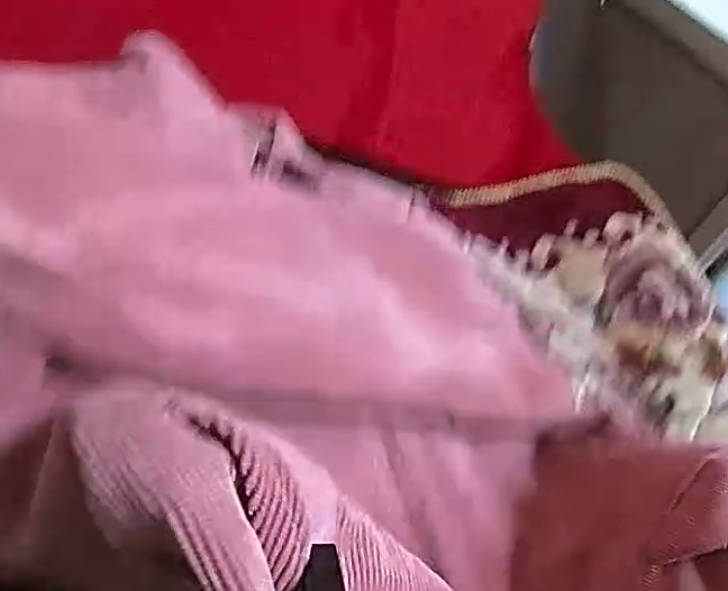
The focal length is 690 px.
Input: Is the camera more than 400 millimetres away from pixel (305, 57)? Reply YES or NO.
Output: YES
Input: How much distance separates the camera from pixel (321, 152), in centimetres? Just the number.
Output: 64.5
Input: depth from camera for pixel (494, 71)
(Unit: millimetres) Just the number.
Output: 829
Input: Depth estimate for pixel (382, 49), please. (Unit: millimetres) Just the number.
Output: 672
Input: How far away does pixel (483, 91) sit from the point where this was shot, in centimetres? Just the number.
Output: 81.3
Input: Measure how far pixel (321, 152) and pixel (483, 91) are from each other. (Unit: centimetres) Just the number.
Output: 27.6
